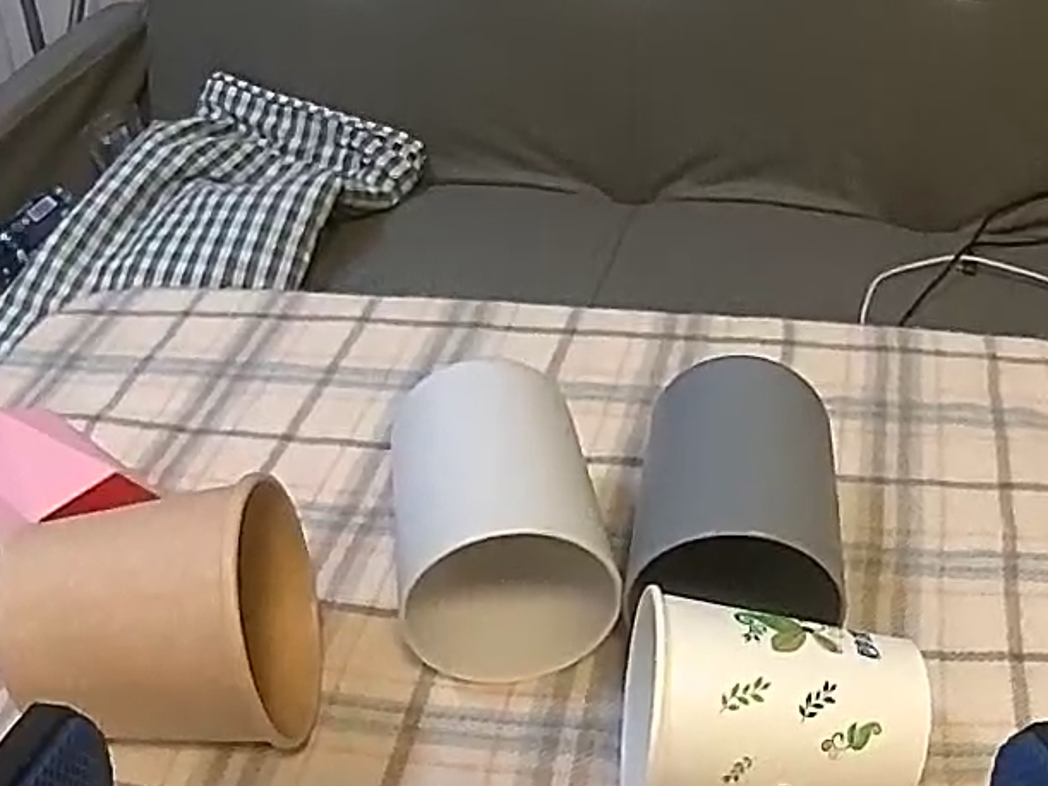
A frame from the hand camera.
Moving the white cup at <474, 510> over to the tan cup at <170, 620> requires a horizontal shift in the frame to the left.
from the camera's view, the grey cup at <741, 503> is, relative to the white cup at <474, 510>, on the right.
